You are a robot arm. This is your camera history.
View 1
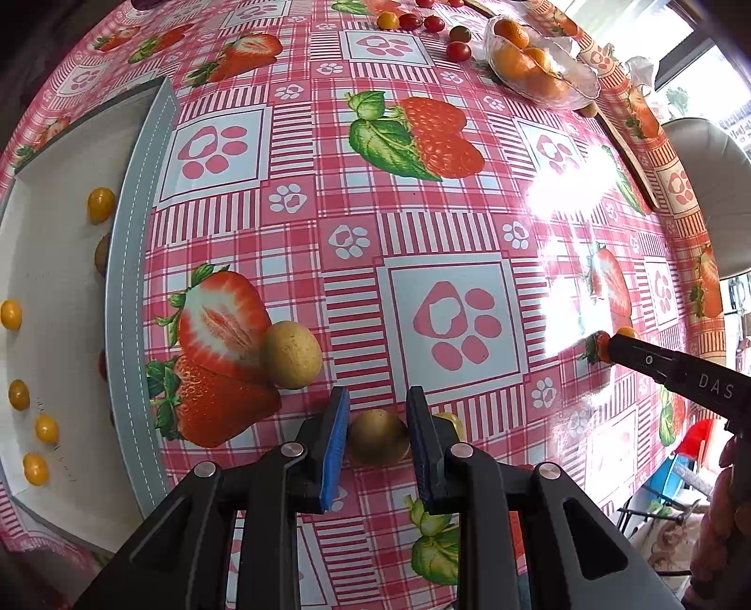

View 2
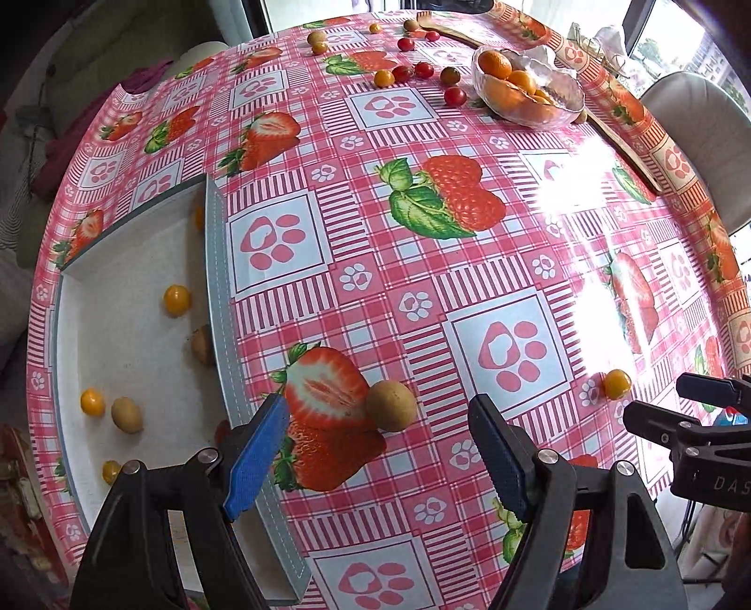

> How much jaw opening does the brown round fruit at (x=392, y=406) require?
1.0 inches
